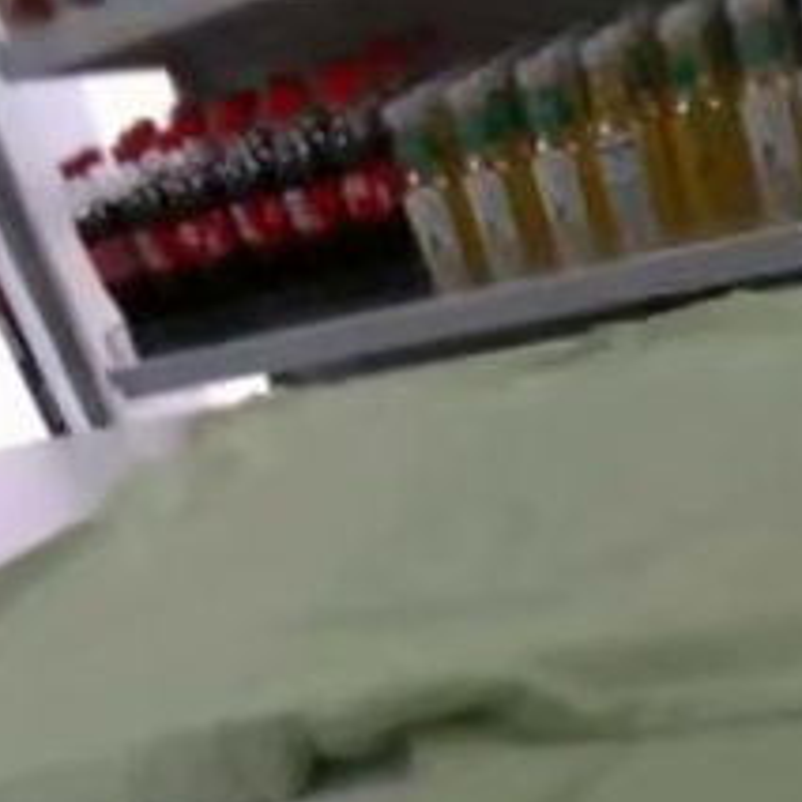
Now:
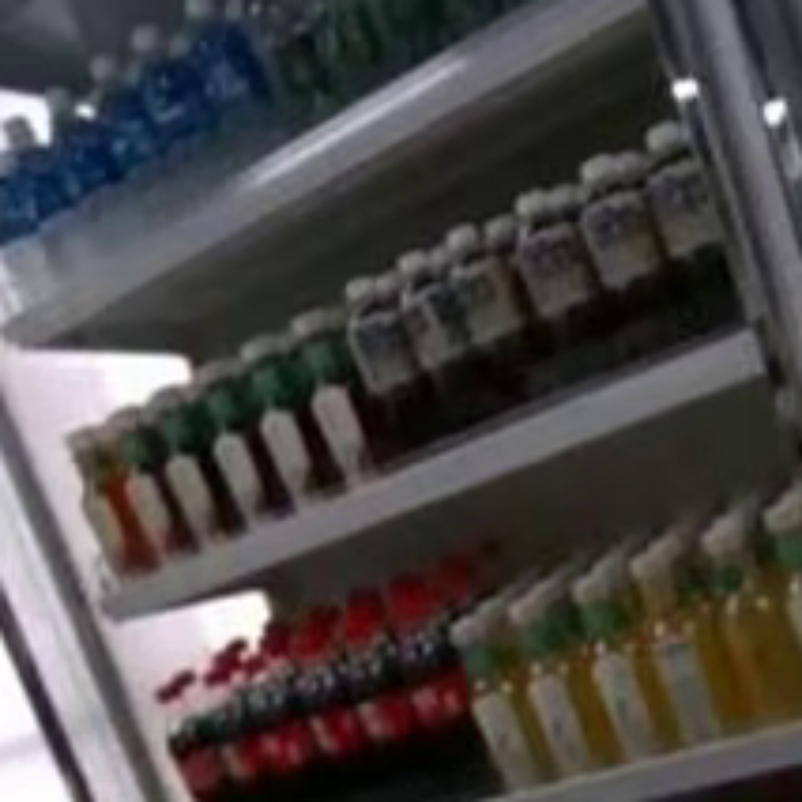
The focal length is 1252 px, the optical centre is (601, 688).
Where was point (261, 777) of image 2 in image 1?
[179, 269]
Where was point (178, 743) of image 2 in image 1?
[87, 227]
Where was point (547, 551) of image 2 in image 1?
[486, 37]
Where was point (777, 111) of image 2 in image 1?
out of view
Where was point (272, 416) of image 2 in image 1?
out of view
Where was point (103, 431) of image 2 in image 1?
out of view
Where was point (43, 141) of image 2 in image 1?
out of view
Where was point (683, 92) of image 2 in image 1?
out of view
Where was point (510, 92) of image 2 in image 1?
out of view
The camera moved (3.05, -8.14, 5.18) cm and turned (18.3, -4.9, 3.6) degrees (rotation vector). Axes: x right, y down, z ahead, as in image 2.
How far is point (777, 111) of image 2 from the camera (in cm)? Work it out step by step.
In image 1: out of view, so can't triangulate
Depth by eye ~ 97.9 cm
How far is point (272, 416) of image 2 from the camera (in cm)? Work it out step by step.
In image 1: out of view, so can't triangulate
Depth by eye ~ 135.8 cm
